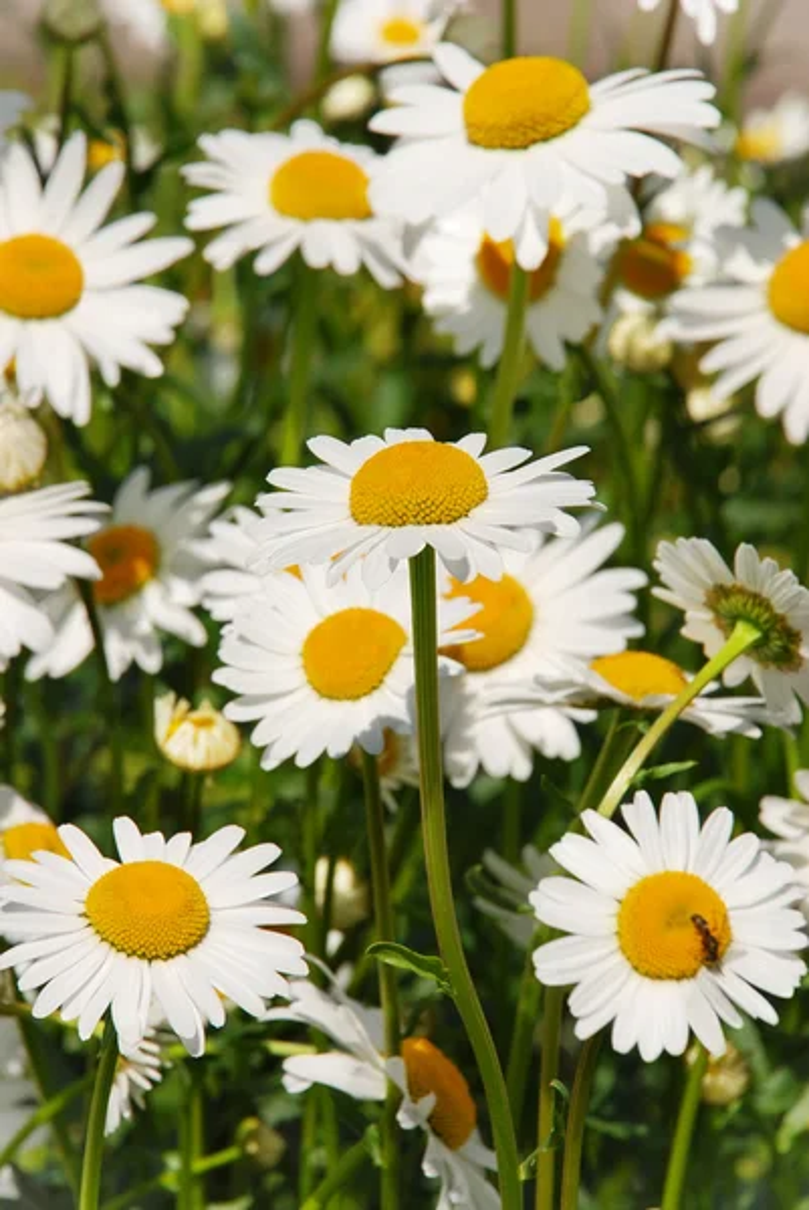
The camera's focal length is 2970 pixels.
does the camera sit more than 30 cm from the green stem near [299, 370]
yes
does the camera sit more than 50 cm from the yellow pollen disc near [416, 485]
no
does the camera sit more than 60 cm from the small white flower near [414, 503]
no
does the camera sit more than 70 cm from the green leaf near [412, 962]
no
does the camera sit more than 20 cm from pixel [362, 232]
yes
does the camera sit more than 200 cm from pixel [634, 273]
no
